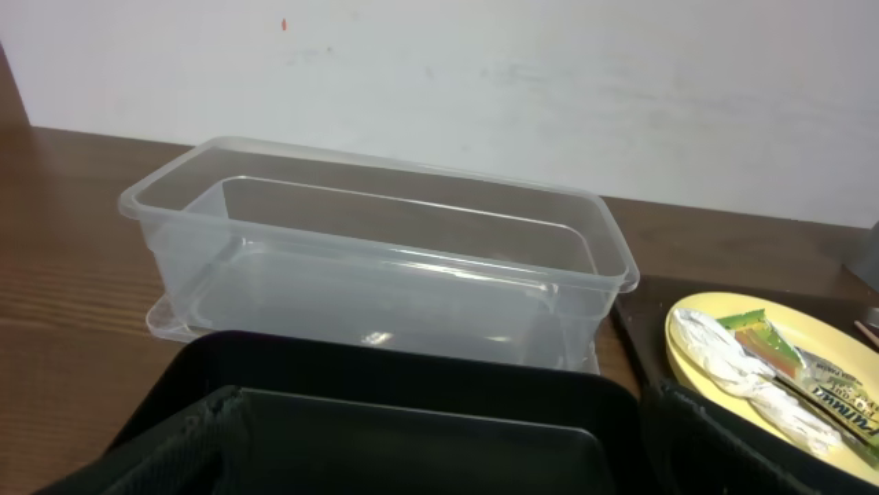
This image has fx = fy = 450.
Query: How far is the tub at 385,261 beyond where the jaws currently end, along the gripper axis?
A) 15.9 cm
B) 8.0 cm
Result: A)
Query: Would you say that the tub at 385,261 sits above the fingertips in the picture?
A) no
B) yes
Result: B)
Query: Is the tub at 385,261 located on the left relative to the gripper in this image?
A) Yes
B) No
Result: A)
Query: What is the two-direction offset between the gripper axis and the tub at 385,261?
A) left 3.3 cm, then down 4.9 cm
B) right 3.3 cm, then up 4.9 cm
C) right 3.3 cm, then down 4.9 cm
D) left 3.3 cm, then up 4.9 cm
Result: A)
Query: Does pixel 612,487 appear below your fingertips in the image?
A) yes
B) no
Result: A)
